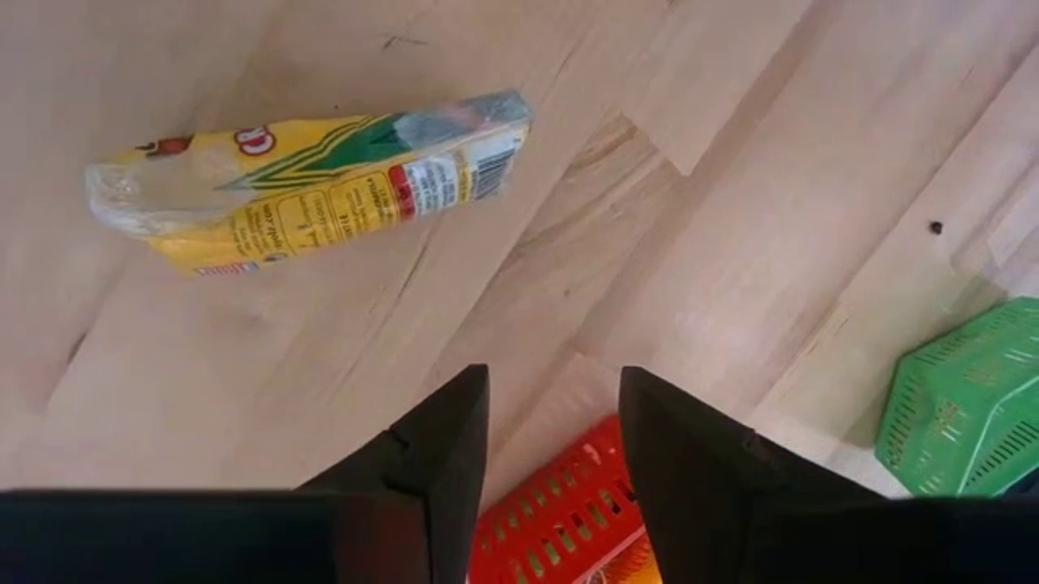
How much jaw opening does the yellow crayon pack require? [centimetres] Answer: 3.0 cm
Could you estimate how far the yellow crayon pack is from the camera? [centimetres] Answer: 12.0 cm
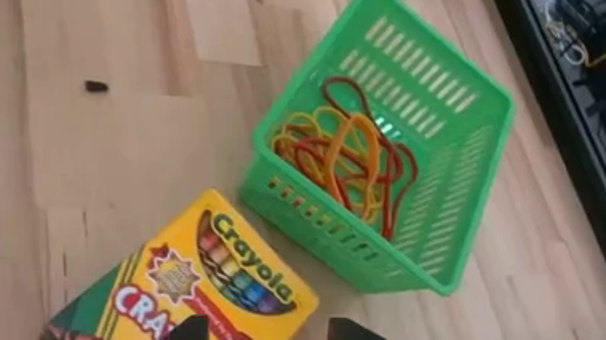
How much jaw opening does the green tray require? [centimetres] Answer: 11.3 cm
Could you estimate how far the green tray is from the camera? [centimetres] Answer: 33.2 cm
